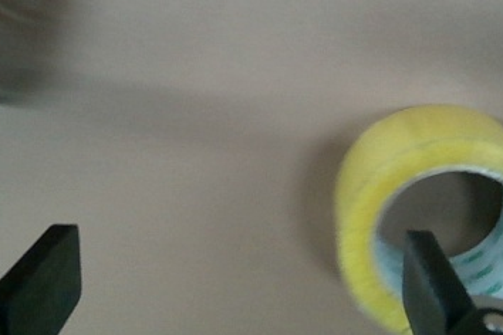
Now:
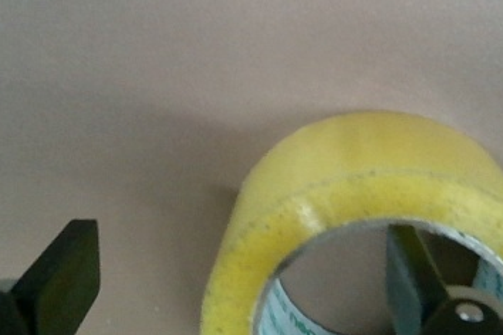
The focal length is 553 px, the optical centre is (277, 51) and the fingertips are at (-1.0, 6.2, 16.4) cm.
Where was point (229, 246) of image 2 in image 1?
[350, 196]
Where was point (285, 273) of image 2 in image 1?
[388, 208]
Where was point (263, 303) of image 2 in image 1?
[376, 229]
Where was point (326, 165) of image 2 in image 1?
[402, 140]
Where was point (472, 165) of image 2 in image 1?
[490, 130]
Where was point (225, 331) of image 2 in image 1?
[354, 250]
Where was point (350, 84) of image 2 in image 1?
[407, 88]
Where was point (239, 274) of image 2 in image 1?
[359, 214]
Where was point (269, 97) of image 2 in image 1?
[356, 101]
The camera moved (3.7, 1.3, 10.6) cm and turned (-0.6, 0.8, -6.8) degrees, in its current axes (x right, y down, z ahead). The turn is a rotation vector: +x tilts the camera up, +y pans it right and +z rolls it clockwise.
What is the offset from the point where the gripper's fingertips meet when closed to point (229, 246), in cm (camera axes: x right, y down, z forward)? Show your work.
Same point in image 1: (350, 196)
Lens distortion: small
With the camera's turn undone = (350, 196) rotated by (0.6, -0.8, 6.8) degrees = (325, 197)
Disparity in x = 325 − 229 = 96 px
Pixels from centre = 325 − 277 = 48 px
Depth = (focal length × move right − pixels from centre × move ahead) ÷ disparity = (553 × 3.7 − 48 × 10.6) ÷ 96 = (2046.1 − 508.8) ÷ 96 = 1537.3 ÷ 96 = 16.0 cm
Right of the camera = (x − centre x) × depth ÷ focal length = (229 − 277) × 16.0 ÷ 553 = -1.4 cm
Down from the camera = (y − centre y) × depth ÷ focal length = (246 − 51) × 16.0 ÷ 553 = 5.6 cm
Offset = (right, down, depth) − fingertips = (-1.4, 5.6, 16.0) − (-1.0, 6.2, 16.4) = (-0.4, -0.6, -0.4) cm
Would closing now pinch that exact spot? yes
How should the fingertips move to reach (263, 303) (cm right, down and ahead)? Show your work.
Same point in image 1: (376, 229)
Lens distortion: small
With the camera's turn undone = (376, 229) rotated by (0.6, -0.8, 6.8) degrees = (346, 232)
Disparity in x = 346 − 263 = 83 px
Pixels from centre = 346 − 277 = 69 px
Depth = (focal length × move right − pixels from centre × move ahead) ÷ disparity = (553 × 3.7 − 69 × 10.6) ÷ 83 = (2046.1 − 731.4) ÷ 83 = 1314.7 ÷ 83 = 15.8 cm
Right of the camera = (x − centre x) × depth ÷ focal length = (263 − 277) × 15.8 ÷ 553 = -0.4 cm
Down from the camera = (y − centre y) × depth ÷ focal length = (303 − 51) × 15.8 ÷ 553 = 7.2 cm
Offset = (right, down, depth) − fingertips = (-0.4, 7.2, 15.8) − (-1.0, 6.2, 16.4) = (0.6, 1.0, -0.6) cm
Would closing now pinch that exact spot? maybe
